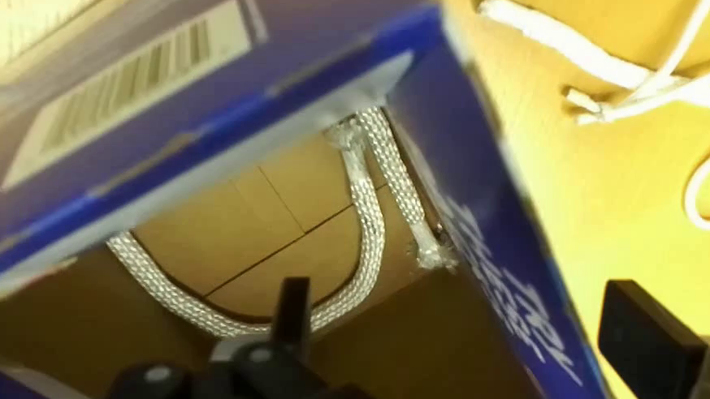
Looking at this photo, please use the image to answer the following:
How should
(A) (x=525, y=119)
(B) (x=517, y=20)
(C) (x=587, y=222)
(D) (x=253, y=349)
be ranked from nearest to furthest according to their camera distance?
(D) (x=253, y=349) → (B) (x=517, y=20) → (A) (x=525, y=119) → (C) (x=587, y=222)

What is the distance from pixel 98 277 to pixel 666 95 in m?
0.345

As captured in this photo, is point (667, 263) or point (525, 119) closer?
point (525, 119)

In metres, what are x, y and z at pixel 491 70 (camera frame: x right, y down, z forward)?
(0.076, -0.072, 0.336)

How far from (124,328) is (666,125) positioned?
0.353 meters

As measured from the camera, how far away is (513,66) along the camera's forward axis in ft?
1.108

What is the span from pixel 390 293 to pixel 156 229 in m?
0.150

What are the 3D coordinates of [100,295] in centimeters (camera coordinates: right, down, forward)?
(-14.7, 5.6, 33.9)

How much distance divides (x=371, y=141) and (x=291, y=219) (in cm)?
6.8

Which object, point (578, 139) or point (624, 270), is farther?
point (624, 270)

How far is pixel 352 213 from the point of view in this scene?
360 mm

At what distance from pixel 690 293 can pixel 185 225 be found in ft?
1.212

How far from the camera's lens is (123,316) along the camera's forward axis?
13.72 inches

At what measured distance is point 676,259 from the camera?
1.411 ft

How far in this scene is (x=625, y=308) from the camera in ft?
0.483

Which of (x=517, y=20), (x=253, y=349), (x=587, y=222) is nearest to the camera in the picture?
(x=253, y=349)

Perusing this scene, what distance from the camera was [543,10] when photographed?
326mm

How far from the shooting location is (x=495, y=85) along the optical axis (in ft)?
1.119

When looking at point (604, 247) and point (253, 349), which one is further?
point (604, 247)

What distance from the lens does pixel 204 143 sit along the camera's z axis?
0.081 m

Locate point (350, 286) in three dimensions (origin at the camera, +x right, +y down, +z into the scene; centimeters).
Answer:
(-0.3, 5.5, 37.5)

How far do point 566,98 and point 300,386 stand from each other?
29.6cm

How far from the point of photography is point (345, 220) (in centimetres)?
36.1
